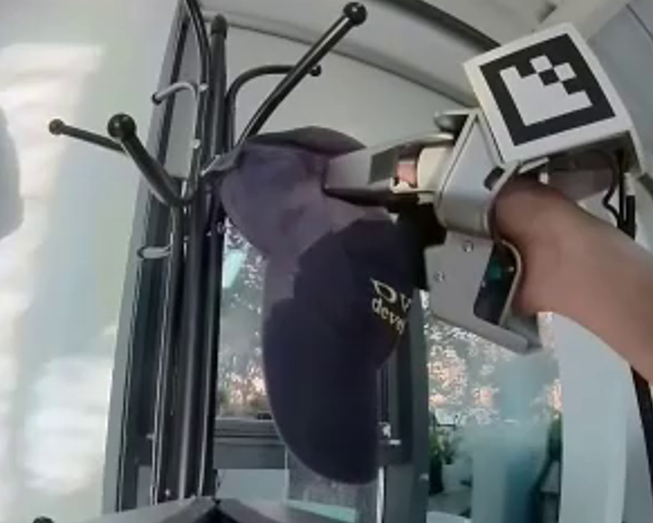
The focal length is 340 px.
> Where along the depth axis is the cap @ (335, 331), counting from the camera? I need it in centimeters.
20.0 centimeters
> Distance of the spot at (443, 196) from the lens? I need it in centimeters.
18.4 centimeters
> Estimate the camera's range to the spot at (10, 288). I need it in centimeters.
37.9 centimeters
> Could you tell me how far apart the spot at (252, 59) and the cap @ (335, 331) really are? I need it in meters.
1.211 meters
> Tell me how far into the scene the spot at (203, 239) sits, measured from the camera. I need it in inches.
12.0 inches
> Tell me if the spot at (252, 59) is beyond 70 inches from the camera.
nope
